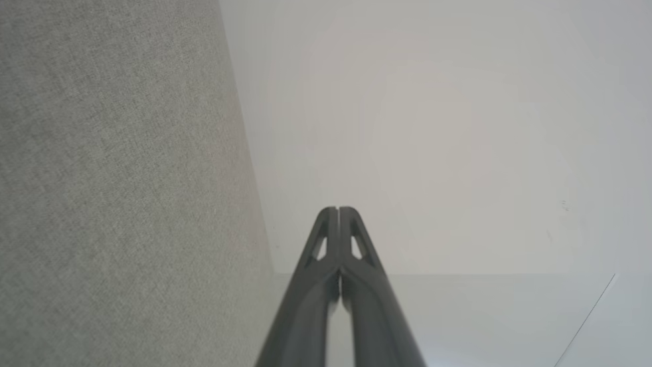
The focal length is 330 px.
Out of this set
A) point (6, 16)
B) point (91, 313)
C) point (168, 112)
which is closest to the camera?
point (6, 16)

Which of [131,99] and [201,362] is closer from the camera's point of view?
[131,99]

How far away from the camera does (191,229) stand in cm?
27.3

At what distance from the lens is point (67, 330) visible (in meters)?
0.17

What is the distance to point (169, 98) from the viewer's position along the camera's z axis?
24.4 cm

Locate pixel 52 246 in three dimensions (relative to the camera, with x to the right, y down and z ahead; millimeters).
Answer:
(-128, 29, 157)

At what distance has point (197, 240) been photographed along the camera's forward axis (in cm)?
28.4

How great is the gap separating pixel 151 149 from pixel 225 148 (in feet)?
0.40

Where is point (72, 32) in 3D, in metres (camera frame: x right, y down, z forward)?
(-0.129, -0.077, 0.163)

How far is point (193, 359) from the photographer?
0.27 m

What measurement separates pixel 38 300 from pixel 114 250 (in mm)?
45

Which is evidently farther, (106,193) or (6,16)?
(106,193)

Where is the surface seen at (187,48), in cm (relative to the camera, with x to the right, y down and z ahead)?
(-11.6, -11.4, 27.1)

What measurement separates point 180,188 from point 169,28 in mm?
123

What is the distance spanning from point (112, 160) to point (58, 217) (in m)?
0.04

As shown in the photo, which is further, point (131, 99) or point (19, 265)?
point (131, 99)

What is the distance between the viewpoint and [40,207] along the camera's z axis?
151 millimetres

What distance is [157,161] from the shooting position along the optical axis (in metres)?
0.23

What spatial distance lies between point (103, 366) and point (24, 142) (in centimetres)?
12.7

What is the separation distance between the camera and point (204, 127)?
0.981 ft

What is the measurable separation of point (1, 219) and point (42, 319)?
0.05 metres

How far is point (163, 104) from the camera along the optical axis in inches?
9.35

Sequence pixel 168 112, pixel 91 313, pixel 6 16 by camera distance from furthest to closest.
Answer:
pixel 168 112, pixel 91 313, pixel 6 16
